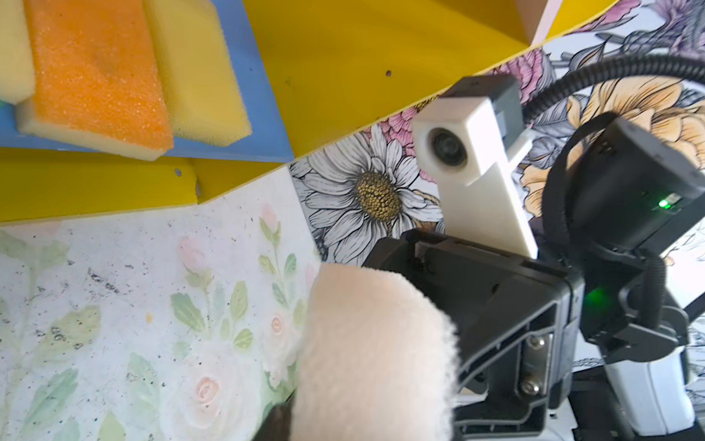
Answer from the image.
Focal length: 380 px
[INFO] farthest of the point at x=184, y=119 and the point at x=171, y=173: point at x=171, y=173
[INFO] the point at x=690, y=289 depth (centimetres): 62
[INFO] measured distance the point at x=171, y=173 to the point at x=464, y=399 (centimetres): 39
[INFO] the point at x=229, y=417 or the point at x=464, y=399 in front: point at x=464, y=399
